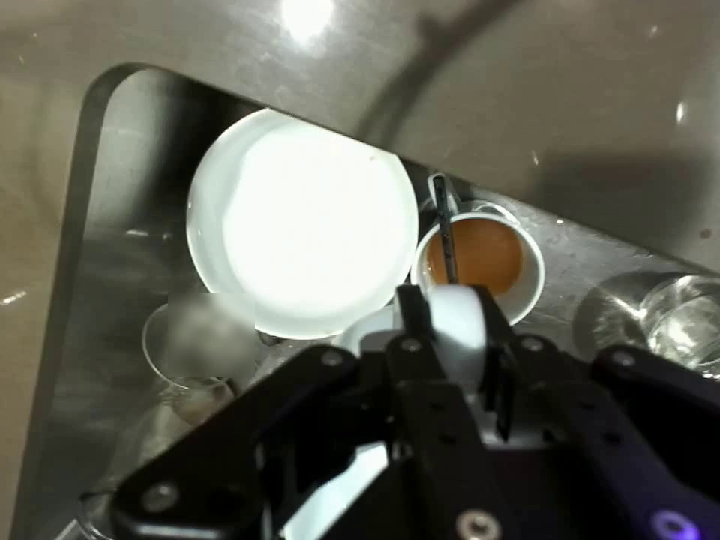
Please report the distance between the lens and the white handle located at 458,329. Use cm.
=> 14.4 cm.
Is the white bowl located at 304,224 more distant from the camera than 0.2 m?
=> Yes.
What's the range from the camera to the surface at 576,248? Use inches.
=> 17.2 in.
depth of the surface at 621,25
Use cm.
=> 21.5 cm.
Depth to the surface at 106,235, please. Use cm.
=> 34.6 cm.
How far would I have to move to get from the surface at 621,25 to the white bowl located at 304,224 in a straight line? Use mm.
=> 240 mm.
